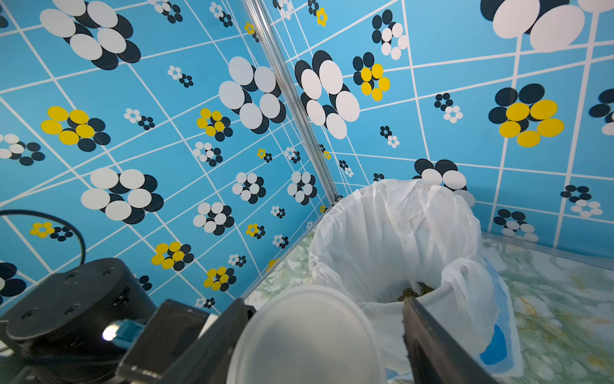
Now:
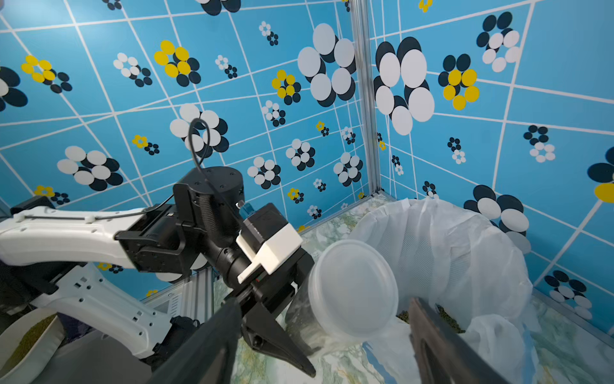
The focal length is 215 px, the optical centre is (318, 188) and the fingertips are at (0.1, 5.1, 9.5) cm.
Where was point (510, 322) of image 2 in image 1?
[472, 260]
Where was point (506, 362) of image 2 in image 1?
[480, 299]
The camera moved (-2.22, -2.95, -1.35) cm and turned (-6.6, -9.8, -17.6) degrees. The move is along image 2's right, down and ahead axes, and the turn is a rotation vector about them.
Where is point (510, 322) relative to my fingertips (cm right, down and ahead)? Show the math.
In image 1: (472, 260)
Lens distortion: small, but non-square pixels can throw off triangulation
Depth: about 22.5 cm
Right of the camera: about 20.1 cm
Down from the camera: about 13.3 cm
From the fingertips = (right, down, depth) - fingertips = (20.1, 13.3, 22.5) - (0.1, 5.1, 9.5) = (20.0, 8.2, 13.0) cm
Would closing now pinch that exact spot? no
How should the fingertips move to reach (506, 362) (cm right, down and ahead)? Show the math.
In image 1: (480, 299)
Lens distortion: small, but non-square pixels can throw off triangulation
Depth: about 21.2 cm
Right of the camera: about 18.5 cm
Down from the camera: about 16.2 cm
From the fingertips = (right, down, depth) - fingertips = (18.5, 16.2, 21.2) - (0.1, 5.1, 9.5) = (18.4, 11.1, 11.7) cm
Would closing now pinch that exact spot? no
